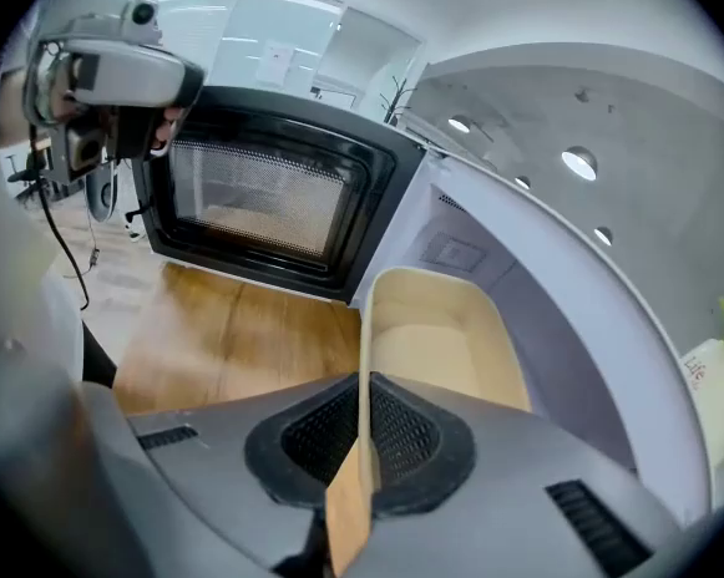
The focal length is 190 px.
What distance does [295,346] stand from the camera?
23.4 centimetres

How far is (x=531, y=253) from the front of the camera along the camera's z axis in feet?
0.253

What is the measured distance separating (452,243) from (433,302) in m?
0.146

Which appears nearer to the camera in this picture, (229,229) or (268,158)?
(268,158)

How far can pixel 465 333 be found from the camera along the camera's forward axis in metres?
0.153

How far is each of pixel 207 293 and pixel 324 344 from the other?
18.3 cm

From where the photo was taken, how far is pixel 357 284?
0.268 metres

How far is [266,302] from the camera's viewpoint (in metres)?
0.255

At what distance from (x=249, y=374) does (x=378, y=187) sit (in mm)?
247

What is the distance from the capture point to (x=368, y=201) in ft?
0.600

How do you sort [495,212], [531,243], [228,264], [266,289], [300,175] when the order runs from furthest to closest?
1. [266,289]
2. [228,264]
3. [300,175]
4. [495,212]
5. [531,243]

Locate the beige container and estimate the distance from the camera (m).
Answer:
[449,345], 0.149 m

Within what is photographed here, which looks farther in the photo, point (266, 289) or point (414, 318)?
point (266, 289)

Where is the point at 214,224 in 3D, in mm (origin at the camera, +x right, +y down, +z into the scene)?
(-193, -83, 205)

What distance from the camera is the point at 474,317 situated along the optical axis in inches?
5.87

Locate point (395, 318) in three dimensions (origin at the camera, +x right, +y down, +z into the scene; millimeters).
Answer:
(28, 24, 153)

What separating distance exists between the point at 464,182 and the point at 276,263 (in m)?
0.236

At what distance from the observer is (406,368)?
0.462ft
